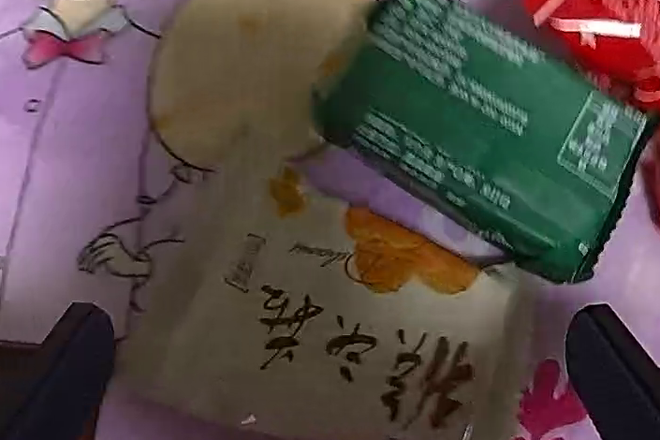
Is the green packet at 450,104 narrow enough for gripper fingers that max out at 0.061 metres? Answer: Yes
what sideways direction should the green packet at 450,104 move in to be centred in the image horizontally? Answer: left
